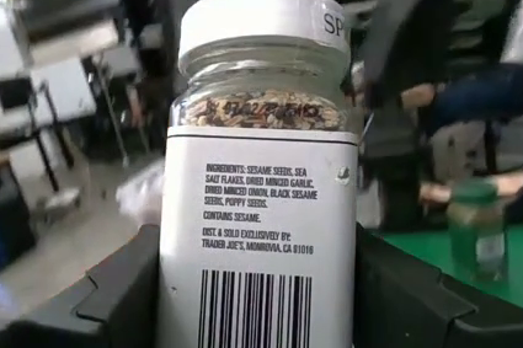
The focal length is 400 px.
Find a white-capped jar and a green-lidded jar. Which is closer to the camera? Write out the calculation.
White-capped jar: pixel (257, 226), depth ≈ 8.2 cm
Green-lidded jar: pixel (475, 213), depth ≈ 41.9 cm
Comparison: 8.2 < 41.9
Answer: white-capped jar
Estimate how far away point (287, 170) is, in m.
0.083
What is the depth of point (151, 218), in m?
0.521
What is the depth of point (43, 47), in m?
4.607
